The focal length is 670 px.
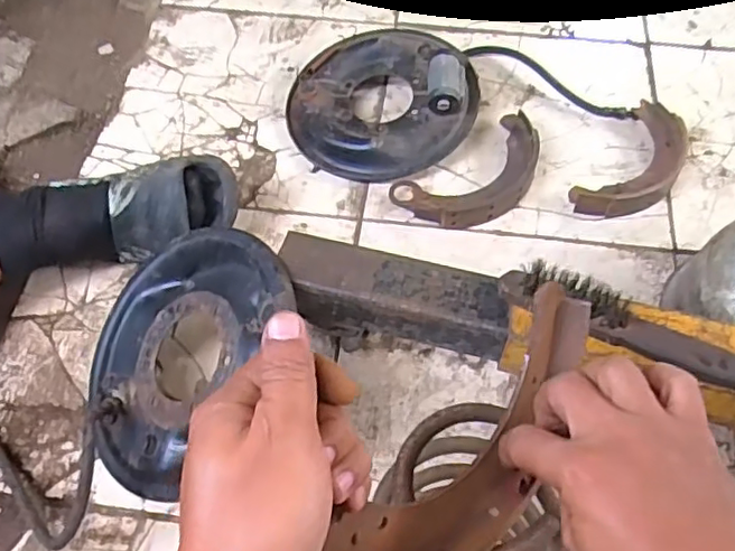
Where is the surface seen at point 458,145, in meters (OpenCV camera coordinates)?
(0.127, -0.182, 0.938)

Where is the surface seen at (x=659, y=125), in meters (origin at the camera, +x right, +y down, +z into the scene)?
(0.401, -0.206, 0.925)

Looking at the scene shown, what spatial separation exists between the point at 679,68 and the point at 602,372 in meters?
0.844

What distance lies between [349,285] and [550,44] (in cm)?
62.4

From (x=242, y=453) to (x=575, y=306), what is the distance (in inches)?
9.53

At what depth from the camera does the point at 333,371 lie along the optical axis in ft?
0.968

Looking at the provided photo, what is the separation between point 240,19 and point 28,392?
661 mm

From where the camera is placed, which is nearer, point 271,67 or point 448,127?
point 448,127

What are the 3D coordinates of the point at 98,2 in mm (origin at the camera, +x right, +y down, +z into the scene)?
(-445, -451, 1111)

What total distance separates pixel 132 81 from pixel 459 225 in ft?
1.819

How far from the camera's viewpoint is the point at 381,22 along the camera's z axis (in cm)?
108.1

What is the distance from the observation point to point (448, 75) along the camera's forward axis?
2.956ft

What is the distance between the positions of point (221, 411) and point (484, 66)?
86.3 cm

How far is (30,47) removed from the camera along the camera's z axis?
3.425 ft

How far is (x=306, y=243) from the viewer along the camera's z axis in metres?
0.664

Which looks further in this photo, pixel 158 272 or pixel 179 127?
pixel 179 127

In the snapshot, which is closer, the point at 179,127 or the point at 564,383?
the point at 564,383

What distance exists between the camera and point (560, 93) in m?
0.992

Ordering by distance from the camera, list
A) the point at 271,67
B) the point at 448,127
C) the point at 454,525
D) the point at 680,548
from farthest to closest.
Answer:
the point at 271,67
the point at 448,127
the point at 454,525
the point at 680,548

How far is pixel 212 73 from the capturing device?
1.026m

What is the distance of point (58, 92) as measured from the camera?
98.6 centimetres

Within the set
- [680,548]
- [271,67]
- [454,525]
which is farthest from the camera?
[271,67]

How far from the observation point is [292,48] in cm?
105.6
